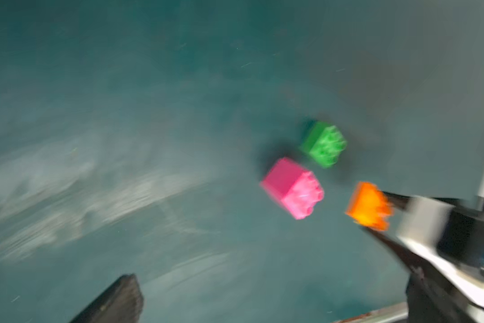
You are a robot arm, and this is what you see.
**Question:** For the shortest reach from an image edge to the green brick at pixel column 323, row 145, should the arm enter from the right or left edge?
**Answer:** right

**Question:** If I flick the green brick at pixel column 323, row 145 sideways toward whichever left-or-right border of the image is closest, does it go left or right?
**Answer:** right

